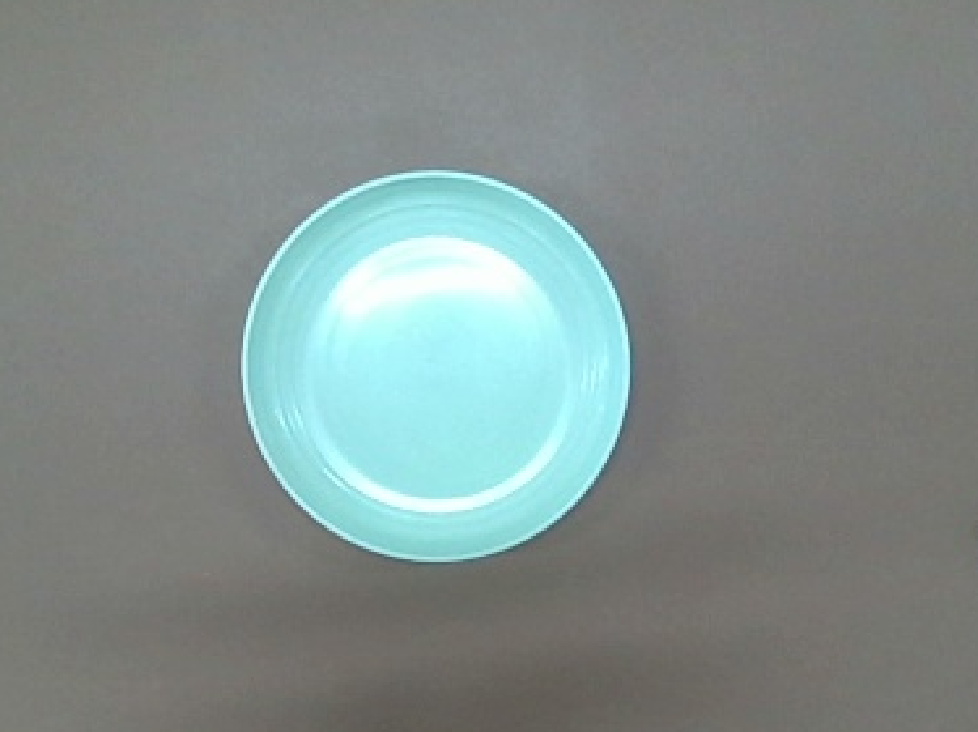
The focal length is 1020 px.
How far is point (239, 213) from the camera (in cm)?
52.6
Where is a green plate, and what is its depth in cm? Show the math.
Pixel: (438, 372)
Edge pixels: (436, 173), (436, 560)
Span in pixels = 560 - 173 = 387 px
Physical span ≈ 19.7 cm
Depth = focal length * physical span / span in pixels = 1020 * 19.7 / 387 = 51.9 cm
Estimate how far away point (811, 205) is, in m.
0.525
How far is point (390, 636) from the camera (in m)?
0.561
